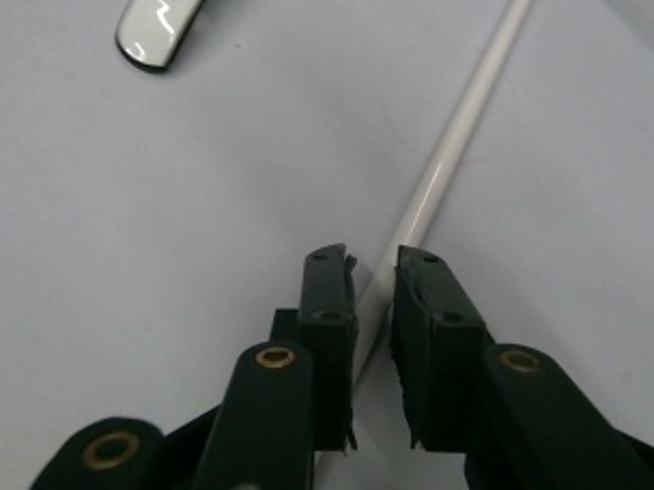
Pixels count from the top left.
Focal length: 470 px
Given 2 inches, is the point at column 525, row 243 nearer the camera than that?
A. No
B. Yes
A.
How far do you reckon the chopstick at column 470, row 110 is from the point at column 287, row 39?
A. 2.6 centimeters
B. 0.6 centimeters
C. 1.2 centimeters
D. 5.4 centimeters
D.
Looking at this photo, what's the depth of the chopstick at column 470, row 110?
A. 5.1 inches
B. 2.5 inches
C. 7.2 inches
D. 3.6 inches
A.
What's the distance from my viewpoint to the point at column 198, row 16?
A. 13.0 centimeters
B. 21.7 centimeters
A.
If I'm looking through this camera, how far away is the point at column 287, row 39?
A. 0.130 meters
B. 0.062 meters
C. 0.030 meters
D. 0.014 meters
A.
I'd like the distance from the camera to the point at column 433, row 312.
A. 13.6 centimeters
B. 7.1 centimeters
B.
